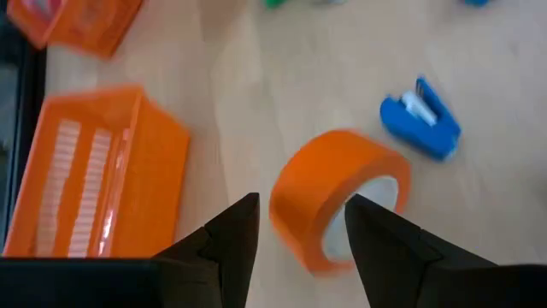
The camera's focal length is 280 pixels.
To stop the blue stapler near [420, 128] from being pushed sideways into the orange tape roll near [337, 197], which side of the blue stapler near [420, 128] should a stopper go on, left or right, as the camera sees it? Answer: Left.
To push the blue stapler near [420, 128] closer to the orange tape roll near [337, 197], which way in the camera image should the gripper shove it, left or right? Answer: Left.
